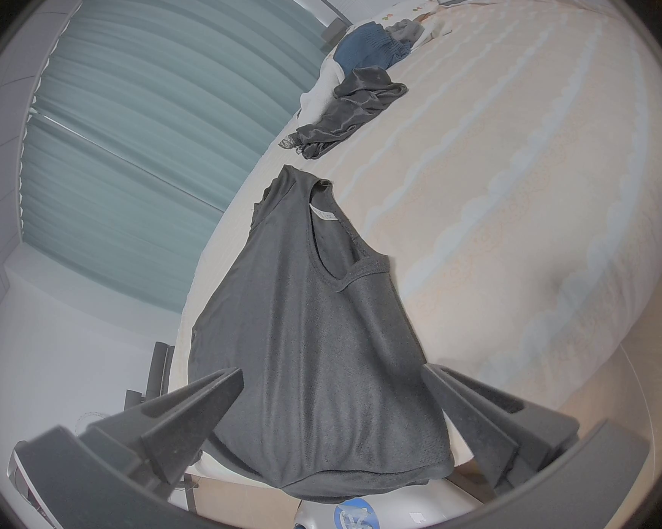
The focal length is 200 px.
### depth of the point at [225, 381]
7.3 cm

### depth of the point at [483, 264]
10.1 cm

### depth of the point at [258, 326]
25.2 cm

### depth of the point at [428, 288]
12.1 cm

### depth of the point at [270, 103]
118.9 cm

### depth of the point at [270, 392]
17.6 cm

